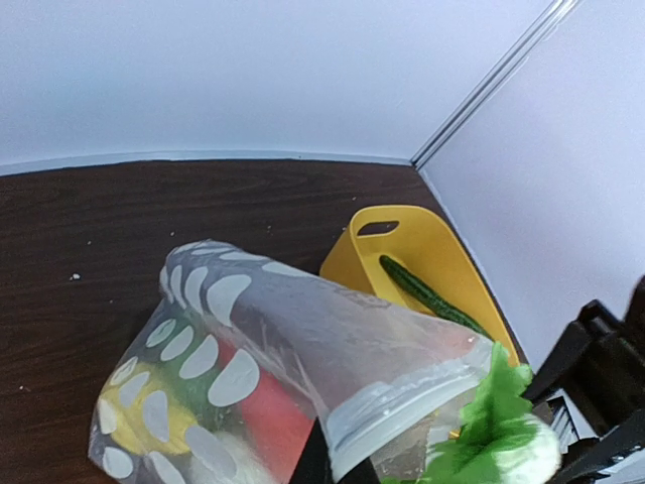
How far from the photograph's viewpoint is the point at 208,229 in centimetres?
43.7

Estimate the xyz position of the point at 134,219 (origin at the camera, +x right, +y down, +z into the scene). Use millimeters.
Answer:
(-254, -43, 388)

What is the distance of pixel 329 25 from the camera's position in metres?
0.421

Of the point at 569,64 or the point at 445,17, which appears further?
the point at 569,64

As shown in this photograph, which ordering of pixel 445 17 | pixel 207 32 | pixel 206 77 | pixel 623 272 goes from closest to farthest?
pixel 207 32 → pixel 206 77 → pixel 445 17 → pixel 623 272

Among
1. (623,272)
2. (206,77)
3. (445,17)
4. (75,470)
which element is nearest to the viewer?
(75,470)

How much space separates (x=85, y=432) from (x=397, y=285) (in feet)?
1.596

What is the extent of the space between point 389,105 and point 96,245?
575 mm

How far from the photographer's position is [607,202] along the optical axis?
52.1cm

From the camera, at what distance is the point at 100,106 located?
1.172ft

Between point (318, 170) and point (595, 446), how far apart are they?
586mm

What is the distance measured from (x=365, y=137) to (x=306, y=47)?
11.31 inches

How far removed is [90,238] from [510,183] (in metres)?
0.795

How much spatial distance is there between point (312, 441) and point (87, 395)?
31.8cm

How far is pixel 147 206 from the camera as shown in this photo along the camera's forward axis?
0.409 meters

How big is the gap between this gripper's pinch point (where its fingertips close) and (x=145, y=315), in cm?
32.2

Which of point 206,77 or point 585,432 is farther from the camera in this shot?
point 585,432

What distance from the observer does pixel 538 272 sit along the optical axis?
65.8cm

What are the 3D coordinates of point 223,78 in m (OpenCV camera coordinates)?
(-0.154, -0.249, 0.425)

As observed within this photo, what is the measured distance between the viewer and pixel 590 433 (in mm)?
576

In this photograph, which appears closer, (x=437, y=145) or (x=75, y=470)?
(x=75, y=470)

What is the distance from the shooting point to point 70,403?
0.245m

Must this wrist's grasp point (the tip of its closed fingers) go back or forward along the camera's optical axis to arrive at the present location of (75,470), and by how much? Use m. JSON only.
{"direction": "forward", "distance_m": 0.120}

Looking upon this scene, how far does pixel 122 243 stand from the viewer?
36.5 cm

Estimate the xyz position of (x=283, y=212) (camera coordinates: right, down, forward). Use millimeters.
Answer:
(-74, -63, 523)

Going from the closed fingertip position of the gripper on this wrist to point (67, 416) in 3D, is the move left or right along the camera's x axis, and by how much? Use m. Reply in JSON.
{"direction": "left", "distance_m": 0.261}

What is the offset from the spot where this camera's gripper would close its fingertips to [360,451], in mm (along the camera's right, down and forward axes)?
(6, -7, -23)
